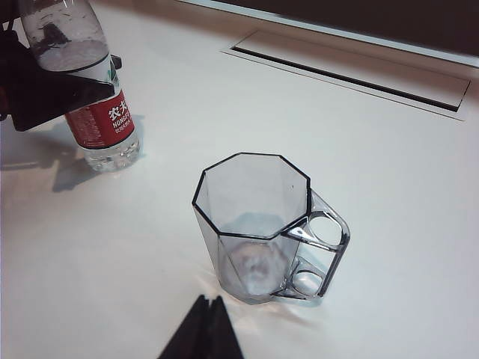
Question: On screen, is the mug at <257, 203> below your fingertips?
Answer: no

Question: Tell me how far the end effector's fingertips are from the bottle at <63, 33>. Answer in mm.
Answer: 293 mm

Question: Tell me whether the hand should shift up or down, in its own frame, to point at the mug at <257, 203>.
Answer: down

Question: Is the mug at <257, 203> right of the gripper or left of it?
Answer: right

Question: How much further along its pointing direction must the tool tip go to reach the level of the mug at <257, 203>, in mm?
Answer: 167 mm

